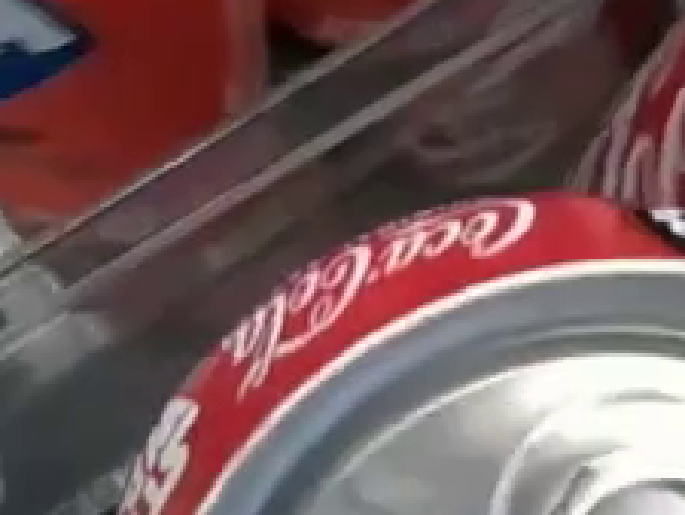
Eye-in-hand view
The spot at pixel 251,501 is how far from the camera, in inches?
2.5in
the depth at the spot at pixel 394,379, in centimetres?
6.3cm
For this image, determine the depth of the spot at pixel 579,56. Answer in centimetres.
22.6cm
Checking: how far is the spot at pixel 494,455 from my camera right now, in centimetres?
6.2cm
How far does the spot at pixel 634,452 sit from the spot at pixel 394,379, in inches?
0.6in
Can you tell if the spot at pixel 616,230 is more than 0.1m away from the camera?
no
